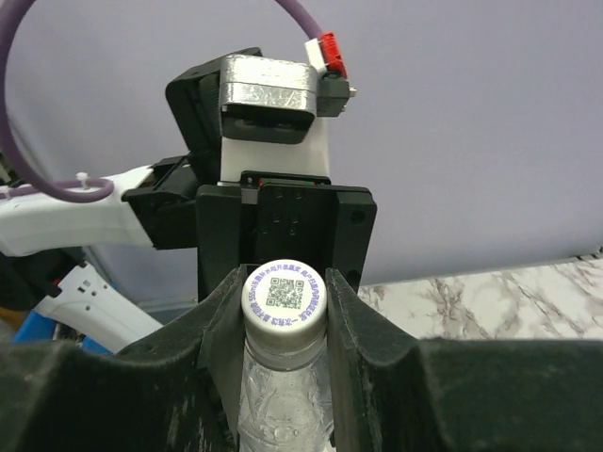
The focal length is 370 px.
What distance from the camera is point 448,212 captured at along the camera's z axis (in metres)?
0.714

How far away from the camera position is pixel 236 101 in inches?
6.00

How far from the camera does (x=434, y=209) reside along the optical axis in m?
0.708

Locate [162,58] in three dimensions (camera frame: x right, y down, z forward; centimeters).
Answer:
(-20.9, -25.1, 54.0)

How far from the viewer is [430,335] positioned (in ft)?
2.139

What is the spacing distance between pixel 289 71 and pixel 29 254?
1.194 ft

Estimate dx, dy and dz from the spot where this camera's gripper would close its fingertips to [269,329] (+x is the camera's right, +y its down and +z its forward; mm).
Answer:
(-5, 12, -34)

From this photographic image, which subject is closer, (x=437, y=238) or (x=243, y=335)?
(x=243, y=335)

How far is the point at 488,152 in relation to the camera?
64.4 centimetres

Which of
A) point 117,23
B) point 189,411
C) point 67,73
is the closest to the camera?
point 189,411

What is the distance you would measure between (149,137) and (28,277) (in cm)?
30.1

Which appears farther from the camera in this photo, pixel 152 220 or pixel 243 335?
pixel 152 220

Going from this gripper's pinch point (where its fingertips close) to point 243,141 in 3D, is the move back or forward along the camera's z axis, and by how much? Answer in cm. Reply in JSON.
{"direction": "forward", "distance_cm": 4.2}

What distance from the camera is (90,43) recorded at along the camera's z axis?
1.723ft

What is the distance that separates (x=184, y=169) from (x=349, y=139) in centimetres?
37.8

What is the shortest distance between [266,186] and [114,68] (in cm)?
49.6

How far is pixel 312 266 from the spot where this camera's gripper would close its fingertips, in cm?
6.7

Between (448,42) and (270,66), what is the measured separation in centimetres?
49.1

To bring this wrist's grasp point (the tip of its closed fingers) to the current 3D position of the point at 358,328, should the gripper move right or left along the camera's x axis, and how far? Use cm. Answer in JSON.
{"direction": "right", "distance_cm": 1.8}

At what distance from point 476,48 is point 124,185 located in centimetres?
52.7

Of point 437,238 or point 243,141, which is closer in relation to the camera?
point 243,141

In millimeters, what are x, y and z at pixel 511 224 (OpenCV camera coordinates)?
(415, -8, 737)

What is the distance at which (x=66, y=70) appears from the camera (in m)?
0.545

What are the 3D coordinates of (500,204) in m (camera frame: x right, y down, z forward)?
(0.380, -0.046, 0.709)

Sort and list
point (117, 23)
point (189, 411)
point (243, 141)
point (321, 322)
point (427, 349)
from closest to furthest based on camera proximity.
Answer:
point (427, 349), point (189, 411), point (321, 322), point (243, 141), point (117, 23)

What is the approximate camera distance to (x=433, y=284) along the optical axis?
74.5 centimetres

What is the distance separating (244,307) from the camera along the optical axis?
12.1 cm
